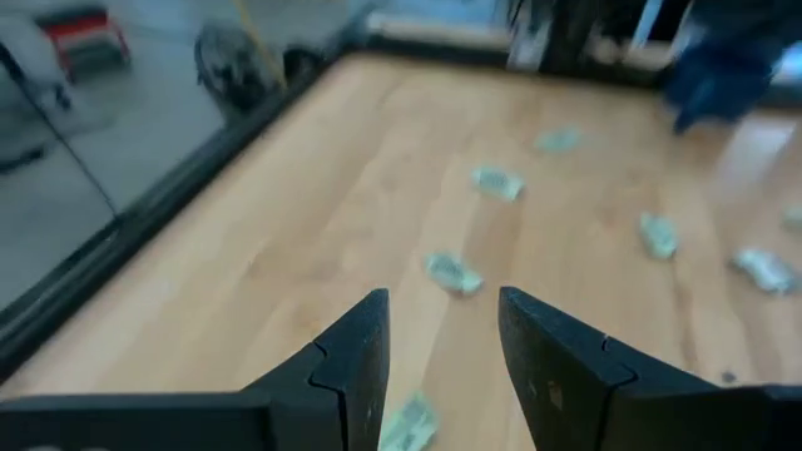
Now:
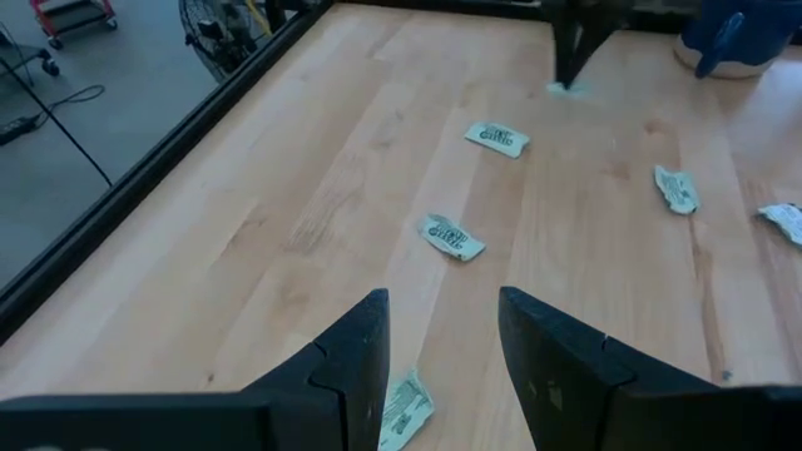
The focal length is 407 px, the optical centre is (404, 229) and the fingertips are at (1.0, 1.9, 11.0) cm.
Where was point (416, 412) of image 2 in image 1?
[421, 431]
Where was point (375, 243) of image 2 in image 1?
[383, 276]
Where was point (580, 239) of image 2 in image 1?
[571, 279]
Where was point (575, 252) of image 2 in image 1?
[567, 290]
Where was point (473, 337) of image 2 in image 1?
[473, 364]
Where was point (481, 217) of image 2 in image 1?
[481, 255]
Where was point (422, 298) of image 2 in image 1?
[426, 329]
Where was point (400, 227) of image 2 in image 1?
[406, 262]
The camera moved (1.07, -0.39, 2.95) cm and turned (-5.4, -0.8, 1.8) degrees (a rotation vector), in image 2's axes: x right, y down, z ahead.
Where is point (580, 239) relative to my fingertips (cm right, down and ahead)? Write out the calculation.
Match in image 1: (571, 279)
Lens distortion: small
With the camera's turn undone = (571, 279) rotated by (5.4, 0.8, -1.8) degrees = (577, 235)
Parallax in y = 235 - 239 = -4 px, too small to triangulate
Depth by eye ≈ 33.6 cm
Right of the camera ≈ 14.7 cm
Down from the camera ≈ 0.8 cm
Offset = (right, down, depth) - fingertips = (14.7, 0.8, 33.6) - (1.0, 1.9, 11.0) = (13.7, -1.1, 22.6) cm
Would closing now pinch that exact spot? no
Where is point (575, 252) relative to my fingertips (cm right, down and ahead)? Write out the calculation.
Match in image 1: (567, 290)
Lens distortion: small
With the camera's turn undone = (567, 290) rotated by (5.4, 0.8, -1.8) degrees = (573, 246)
Parallax in y = 246 - 252 = -6 px, too small to triangulate
Depth by eye ≈ 32.8 cm
Right of the camera = (x - centre x) * depth / focal length = (575 - 404) * 32.8 / 407 = 13.8 cm
Down from the camera = (y - centre y) * depth / focal length = (252 - 229) * 32.8 / 407 = 1.9 cm
Offset = (right, down, depth) - fingertips = (13.8, 1.9, 32.8) - (1.0, 1.9, 11.0) = (12.8, 0.0, 21.8) cm
Would closing now pinch that exact spot? no
